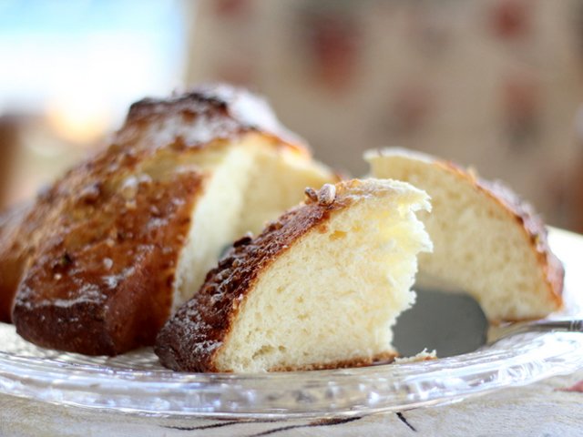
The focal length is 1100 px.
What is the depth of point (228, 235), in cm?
53.4
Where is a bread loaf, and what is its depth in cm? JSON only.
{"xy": [150, 219], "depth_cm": 48.2}
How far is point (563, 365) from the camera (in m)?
0.43
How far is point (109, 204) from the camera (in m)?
0.49
